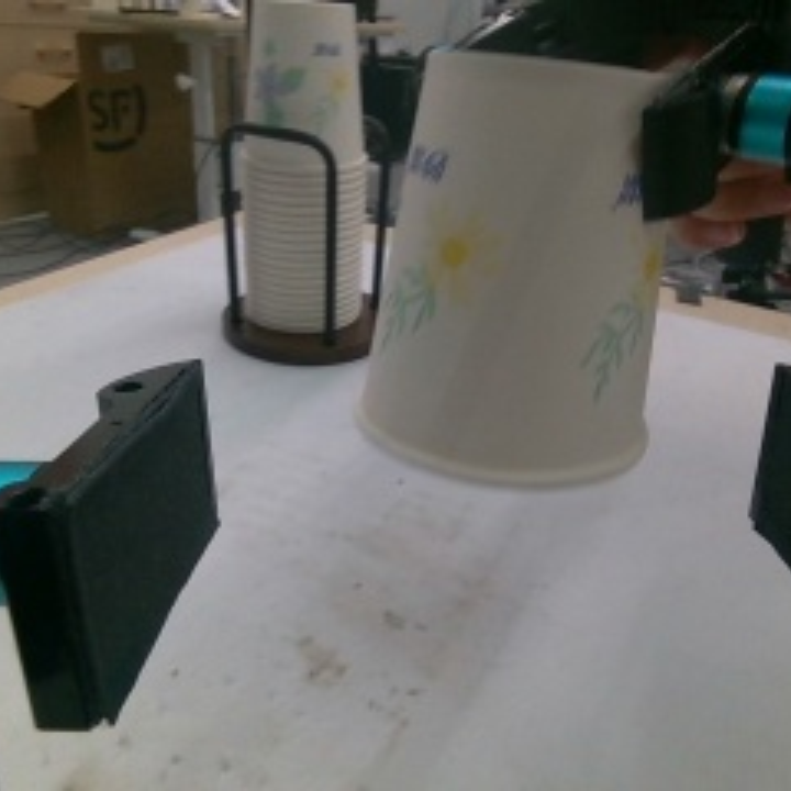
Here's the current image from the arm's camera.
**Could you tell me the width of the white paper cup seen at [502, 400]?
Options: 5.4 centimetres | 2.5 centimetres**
5.4 centimetres

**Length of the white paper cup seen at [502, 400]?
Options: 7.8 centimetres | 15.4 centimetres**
7.8 centimetres

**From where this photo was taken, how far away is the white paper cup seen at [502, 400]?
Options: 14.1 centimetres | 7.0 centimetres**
14.1 centimetres

